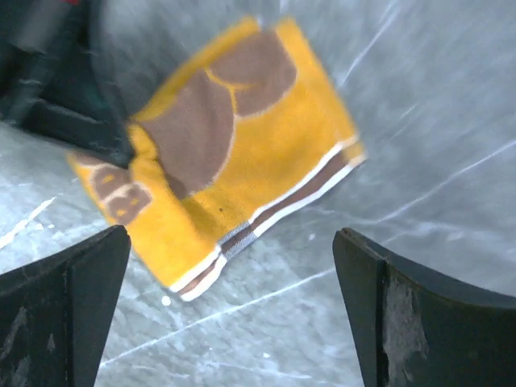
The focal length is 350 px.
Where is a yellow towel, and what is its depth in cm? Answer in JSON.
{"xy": [246, 143], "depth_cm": 25.5}
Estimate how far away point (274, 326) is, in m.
0.290
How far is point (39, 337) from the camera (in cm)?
8.5
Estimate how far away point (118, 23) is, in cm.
25.4
